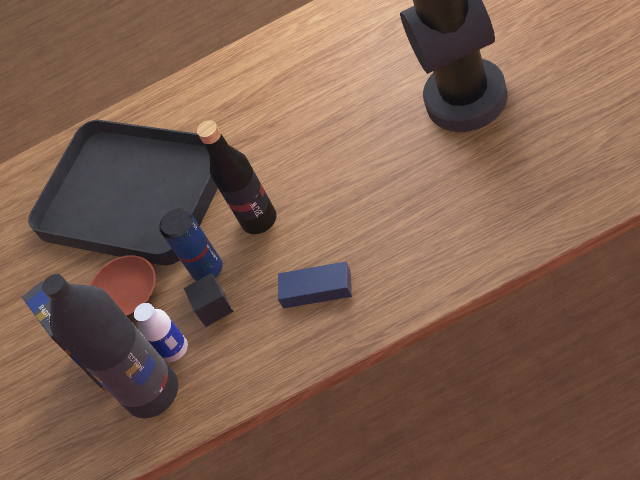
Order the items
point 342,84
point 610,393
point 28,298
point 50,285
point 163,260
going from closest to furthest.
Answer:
point 50,285
point 28,298
point 163,260
point 342,84
point 610,393

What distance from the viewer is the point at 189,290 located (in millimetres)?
1686

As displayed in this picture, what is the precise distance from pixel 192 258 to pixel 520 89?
22.87 inches

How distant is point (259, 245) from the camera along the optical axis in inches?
69.16

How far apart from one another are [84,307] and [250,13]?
175.4cm

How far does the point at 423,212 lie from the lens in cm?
170.4

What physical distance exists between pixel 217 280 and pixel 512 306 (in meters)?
0.817

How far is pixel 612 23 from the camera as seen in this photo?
1803mm

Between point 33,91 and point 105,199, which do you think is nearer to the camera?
point 105,199

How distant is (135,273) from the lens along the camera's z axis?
178.8 cm

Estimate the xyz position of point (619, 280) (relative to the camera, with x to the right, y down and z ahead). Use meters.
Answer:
(0.611, 0.083, 2.299)

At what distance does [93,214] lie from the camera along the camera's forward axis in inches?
74.26

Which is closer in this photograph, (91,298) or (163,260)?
(91,298)

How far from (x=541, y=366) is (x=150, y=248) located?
2.847ft

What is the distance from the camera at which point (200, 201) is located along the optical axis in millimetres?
1802

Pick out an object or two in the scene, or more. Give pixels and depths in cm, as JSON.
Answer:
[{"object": "can", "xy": [190, 244], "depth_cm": 166.2}]

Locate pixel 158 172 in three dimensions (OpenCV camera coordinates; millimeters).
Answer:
(-272, -114, 1897)

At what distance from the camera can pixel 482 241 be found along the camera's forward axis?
164.6 cm
